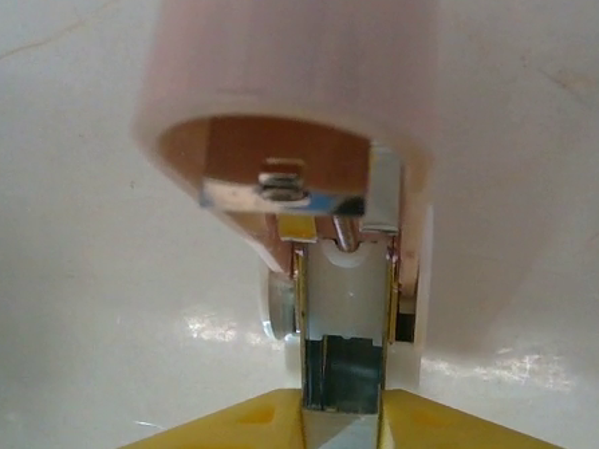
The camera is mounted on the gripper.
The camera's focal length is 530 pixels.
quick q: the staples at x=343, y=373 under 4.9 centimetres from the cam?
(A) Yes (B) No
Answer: (B) No
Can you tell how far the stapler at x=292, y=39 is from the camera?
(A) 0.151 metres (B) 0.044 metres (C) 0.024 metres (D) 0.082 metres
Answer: (B) 0.044 metres
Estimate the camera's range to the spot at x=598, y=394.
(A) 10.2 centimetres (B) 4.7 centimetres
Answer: (A) 10.2 centimetres
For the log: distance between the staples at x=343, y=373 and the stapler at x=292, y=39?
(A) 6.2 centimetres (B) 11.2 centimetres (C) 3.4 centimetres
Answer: (A) 6.2 centimetres
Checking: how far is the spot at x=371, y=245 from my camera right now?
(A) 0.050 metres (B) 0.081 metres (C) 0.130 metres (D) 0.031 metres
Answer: (B) 0.081 metres
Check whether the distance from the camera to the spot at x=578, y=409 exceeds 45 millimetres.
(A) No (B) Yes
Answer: (B) Yes
